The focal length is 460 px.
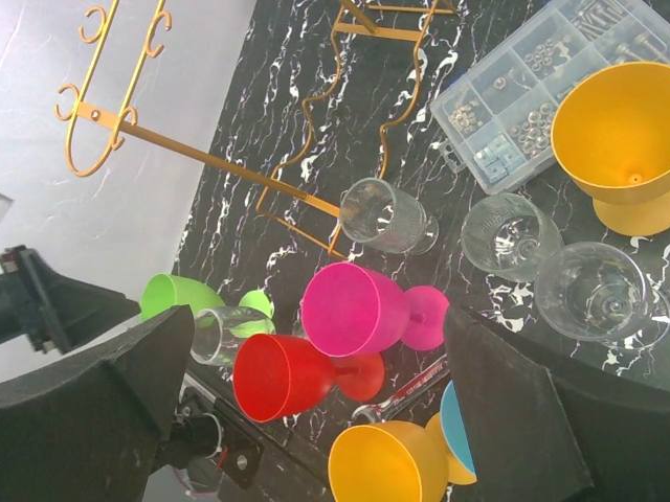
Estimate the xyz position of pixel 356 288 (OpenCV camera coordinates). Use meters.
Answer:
(0.020, 0.035, 0.432)

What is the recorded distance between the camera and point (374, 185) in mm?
473

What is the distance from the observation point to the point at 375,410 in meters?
0.541

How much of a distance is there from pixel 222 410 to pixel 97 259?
35.9 cm

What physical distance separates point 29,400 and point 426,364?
1.584ft

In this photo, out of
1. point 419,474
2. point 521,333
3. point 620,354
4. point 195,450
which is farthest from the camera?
point 195,450

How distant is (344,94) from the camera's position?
66.0 cm

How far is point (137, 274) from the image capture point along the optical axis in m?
0.871

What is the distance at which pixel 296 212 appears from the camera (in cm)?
67.8

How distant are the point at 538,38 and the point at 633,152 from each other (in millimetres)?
174

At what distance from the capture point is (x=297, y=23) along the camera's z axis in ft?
2.461

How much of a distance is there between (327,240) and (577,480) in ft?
1.856

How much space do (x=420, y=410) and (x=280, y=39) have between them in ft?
2.070

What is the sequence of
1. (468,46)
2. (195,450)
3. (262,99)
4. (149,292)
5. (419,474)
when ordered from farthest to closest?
(262,99) → (195,450) → (149,292) → (468,46) → (419,474)

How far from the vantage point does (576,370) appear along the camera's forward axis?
8.8 cm

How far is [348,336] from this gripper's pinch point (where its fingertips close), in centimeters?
27.6

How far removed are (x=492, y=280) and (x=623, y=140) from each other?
0.611ft

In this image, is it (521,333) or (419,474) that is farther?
(521,333)

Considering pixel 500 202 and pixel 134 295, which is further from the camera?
pixel 134 295

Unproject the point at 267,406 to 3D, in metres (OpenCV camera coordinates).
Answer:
(-0.067, 0.154, 0.446)

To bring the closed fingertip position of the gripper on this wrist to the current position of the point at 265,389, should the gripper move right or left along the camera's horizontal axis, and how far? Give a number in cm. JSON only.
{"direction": "left", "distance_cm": 6.6}

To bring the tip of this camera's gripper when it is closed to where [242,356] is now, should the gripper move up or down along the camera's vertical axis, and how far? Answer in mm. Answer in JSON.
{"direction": "down", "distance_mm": 87}

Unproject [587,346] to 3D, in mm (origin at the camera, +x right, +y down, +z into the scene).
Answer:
(234, 89, 423)

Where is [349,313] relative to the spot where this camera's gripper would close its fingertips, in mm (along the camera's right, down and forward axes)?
(19, 40, 290)

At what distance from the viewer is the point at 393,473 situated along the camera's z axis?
1.294 feet

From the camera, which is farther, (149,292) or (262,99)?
(262,99)

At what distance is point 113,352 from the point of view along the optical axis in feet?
0.315
